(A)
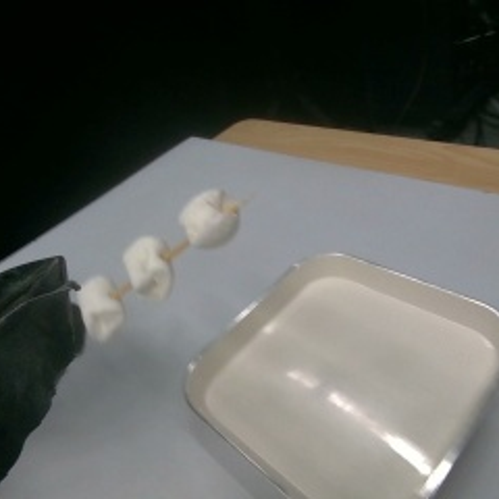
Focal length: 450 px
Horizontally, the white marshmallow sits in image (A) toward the left.
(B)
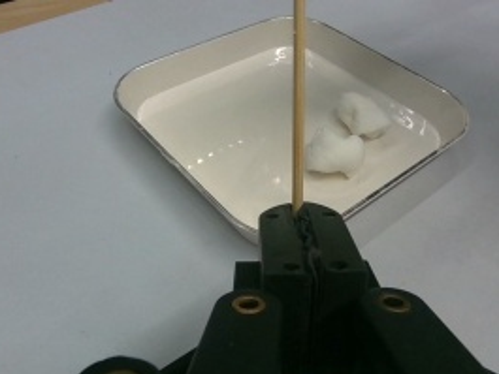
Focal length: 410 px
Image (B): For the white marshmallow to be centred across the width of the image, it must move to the left.
